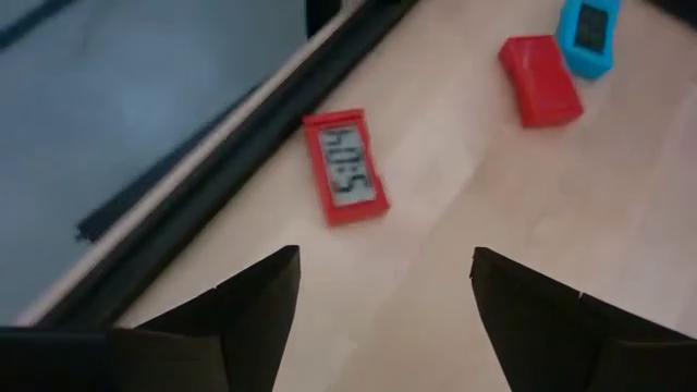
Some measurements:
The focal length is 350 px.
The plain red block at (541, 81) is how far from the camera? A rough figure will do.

22 cm

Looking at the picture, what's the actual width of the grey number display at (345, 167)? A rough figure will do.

2 cm

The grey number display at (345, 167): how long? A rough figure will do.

4 cm

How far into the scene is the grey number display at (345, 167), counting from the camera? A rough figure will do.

19 cm

